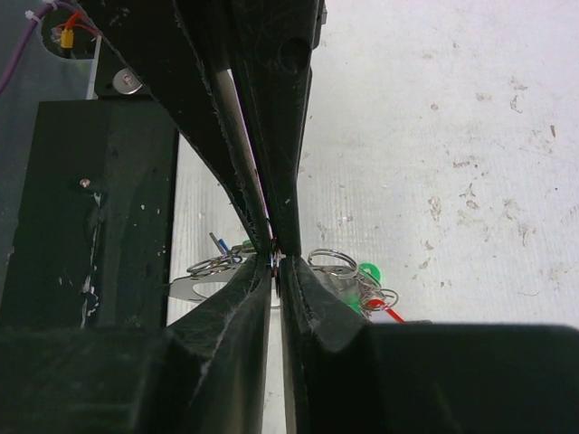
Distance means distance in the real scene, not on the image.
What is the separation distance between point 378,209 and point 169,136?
20.1 centimetres

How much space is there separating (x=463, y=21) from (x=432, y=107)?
112 millimetres

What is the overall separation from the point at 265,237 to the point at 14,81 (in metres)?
0.39

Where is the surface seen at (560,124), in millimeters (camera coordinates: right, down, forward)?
(252, -86, 367)

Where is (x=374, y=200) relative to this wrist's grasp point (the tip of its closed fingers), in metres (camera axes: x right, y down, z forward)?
(0.079, -0.032, 0.194)

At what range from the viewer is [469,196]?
34.5 cm

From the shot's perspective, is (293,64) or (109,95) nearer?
(293,64)

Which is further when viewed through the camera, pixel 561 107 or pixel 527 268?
pixel 561 107

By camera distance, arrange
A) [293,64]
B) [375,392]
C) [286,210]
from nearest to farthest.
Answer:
[375,392] → [293,64] → [286,210]

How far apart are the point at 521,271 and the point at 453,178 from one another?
9.5cm

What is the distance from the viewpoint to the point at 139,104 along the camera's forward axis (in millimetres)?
370

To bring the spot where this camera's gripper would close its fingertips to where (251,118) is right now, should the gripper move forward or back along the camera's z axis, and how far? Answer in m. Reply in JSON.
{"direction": "back", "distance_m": 0.040}

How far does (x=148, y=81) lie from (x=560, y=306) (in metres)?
0.35

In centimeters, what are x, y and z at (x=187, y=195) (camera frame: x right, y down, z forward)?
(-9.0, -1.9, 34.5)

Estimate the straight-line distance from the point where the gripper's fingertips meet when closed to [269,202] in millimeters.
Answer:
30

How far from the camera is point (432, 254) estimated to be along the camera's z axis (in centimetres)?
32.9

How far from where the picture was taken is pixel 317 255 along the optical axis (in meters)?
0.33

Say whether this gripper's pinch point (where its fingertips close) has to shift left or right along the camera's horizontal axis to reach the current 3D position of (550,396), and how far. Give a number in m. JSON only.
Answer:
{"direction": "right", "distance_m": 0.026}

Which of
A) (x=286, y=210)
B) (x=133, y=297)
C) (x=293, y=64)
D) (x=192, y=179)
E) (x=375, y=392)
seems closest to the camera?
(x=375, y=392)

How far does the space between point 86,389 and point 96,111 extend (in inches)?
15.48

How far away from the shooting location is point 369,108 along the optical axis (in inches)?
14.62

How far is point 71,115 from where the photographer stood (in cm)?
36.6

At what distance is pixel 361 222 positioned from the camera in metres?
0.34

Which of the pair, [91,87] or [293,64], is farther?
[91,87]

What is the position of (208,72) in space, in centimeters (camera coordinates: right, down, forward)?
(-2.1, -3.7, 10.0)

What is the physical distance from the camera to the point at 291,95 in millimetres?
106

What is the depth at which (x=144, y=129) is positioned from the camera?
0.36 m
